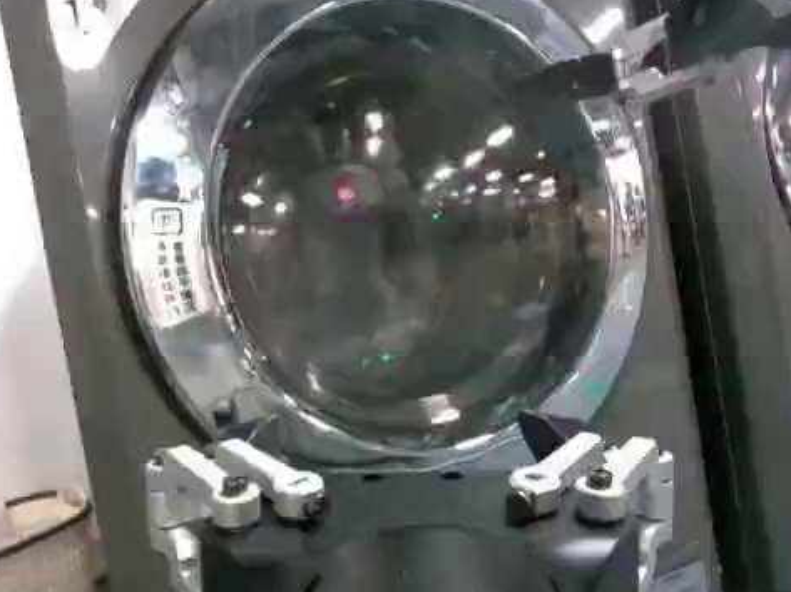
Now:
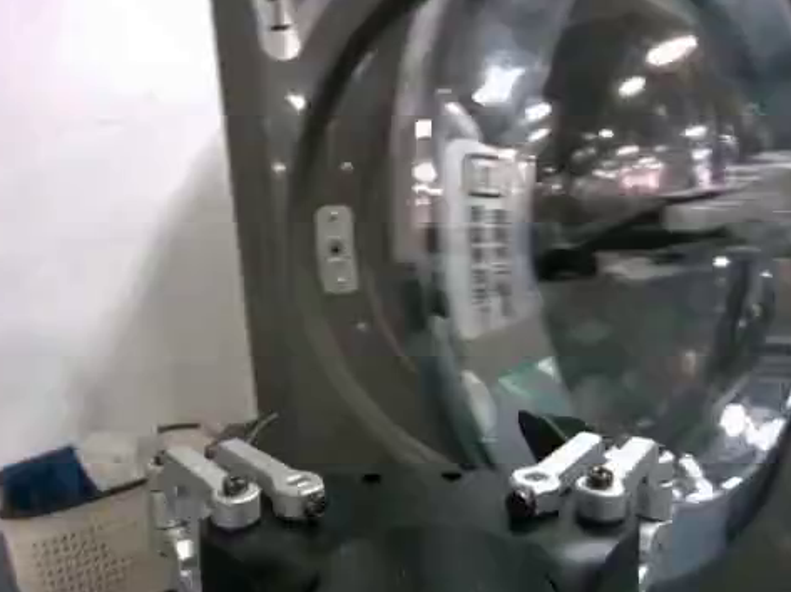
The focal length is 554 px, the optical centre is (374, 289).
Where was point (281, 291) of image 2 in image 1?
[100, 316]
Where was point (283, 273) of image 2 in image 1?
[100, 296]
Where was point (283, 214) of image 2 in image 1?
[96, 232]
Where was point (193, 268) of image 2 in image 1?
[44, 317]
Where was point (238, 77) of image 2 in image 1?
[35, 86]
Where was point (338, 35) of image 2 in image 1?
[145, 41]
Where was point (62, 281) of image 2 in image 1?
out of view
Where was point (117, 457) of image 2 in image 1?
out of view
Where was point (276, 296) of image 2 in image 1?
[95, 323]
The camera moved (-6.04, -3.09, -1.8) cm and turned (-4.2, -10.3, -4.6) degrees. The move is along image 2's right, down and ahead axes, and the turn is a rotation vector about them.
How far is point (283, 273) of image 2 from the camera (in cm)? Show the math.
Match in image 1: (100, 296)
Lens distortion: small
Corrected for the turn = (100, 296) rotated by (4.2, 10.3, 4.6) degrees = (216, 239)
Parallax in x = 216 - 283 = -67 px
Pixels from centre = 216 - 374 = -158 px
Depth = (focal length * move right - pixels from centre * move ahead) / parallax = (554 * (-6.04) - (-158) * (-1.8)) / (-67) = (-3346.16 - 284.4) / (-67) = -3630.56 / (-67) = 54.2 cm
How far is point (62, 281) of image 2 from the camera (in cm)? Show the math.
Match in image 1: out of view, so can't triangulate
Depth by eye: about 131.1 cm
